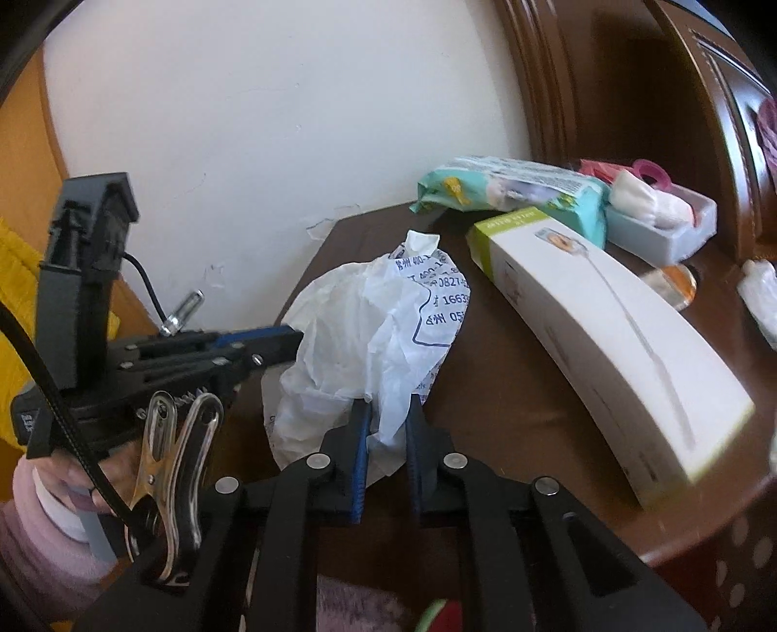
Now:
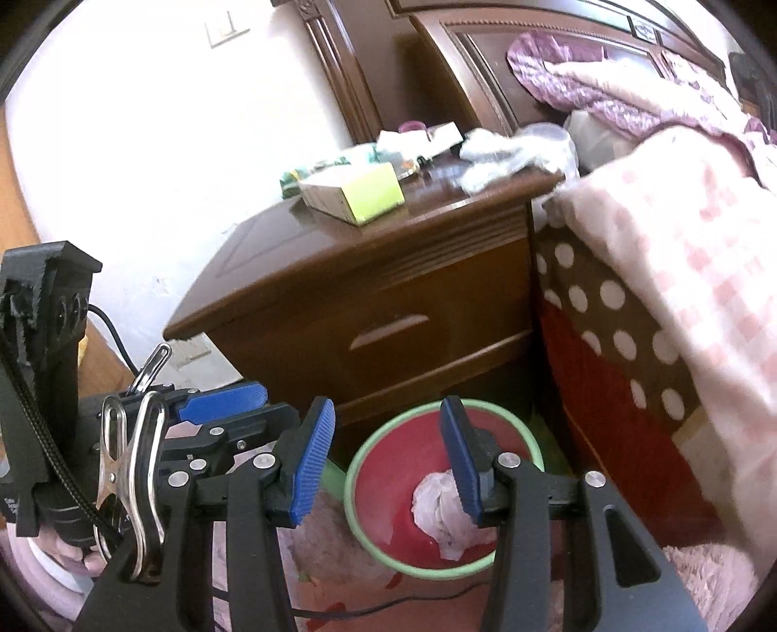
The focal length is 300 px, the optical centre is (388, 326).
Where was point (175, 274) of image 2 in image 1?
[234, 266]
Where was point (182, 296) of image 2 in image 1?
[242, 293]
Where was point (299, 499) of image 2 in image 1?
on the gripper
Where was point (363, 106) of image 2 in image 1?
[563, 95]
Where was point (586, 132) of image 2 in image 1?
out of view
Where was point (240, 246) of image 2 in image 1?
hidden
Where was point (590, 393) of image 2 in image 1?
out of view
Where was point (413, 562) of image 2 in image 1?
out of view
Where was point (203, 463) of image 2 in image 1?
moved
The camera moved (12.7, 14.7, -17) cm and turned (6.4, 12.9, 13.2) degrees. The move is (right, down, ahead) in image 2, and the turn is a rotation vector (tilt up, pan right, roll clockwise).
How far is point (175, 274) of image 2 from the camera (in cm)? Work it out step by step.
Same point in image 1: (234, 266)
Lens distortion: too large to triangulate
Depth by eye ≈ 59.1 cm
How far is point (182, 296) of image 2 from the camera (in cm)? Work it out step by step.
Same point in image 1: (242, 293)
Lens distortion: too large to triangulate
Depth by eye ≈ 62.7 cm
